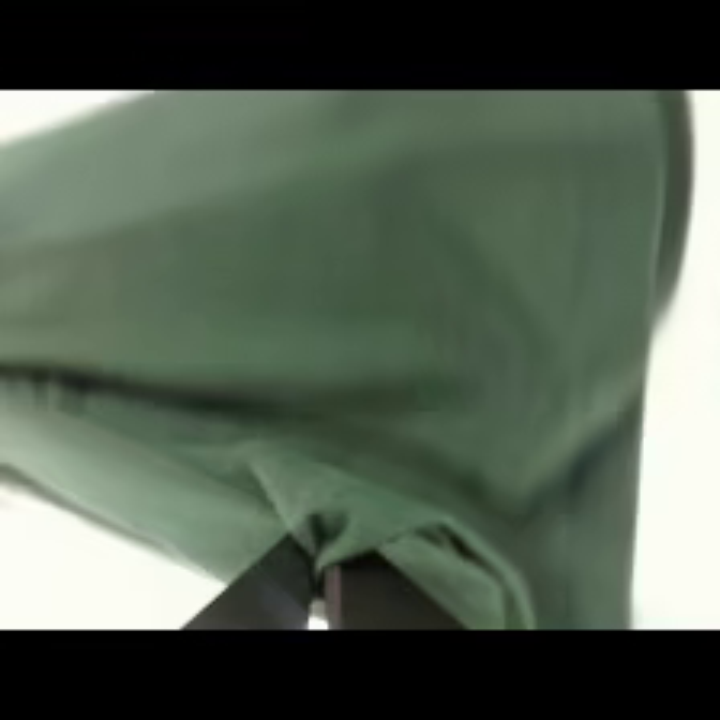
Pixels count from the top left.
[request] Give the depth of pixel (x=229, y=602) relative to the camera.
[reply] About 14.1 cm from the camera.
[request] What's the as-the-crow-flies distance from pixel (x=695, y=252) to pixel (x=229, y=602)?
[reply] 14.7 cm or so.
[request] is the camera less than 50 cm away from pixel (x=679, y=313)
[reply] yep
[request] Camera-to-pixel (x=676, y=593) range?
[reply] Close to 21.3 cm.
